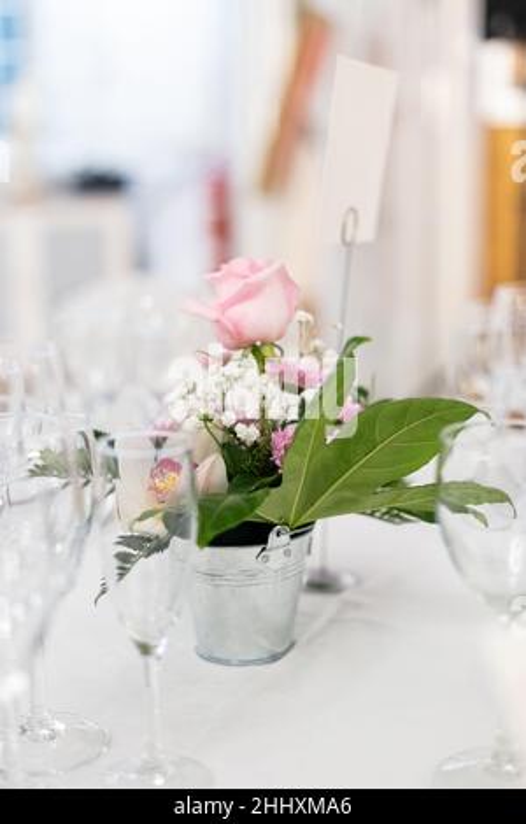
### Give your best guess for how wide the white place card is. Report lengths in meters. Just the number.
0.05

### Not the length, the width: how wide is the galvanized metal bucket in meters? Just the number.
0.10

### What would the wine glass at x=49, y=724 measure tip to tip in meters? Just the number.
0.27

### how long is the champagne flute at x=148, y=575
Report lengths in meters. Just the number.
0.21

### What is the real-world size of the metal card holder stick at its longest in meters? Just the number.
0.30

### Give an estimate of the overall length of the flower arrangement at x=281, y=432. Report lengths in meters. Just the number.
0.30

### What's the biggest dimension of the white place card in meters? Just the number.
0.14

